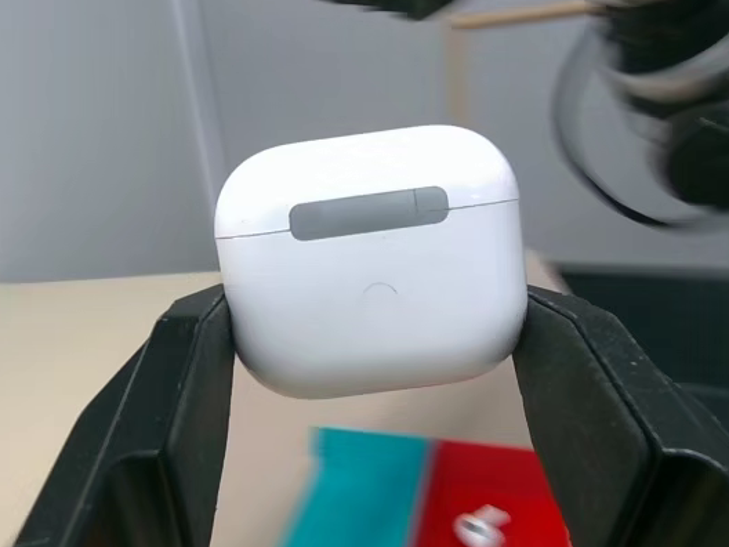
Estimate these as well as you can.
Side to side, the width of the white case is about 0.049 m.
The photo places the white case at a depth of 0.087 m.
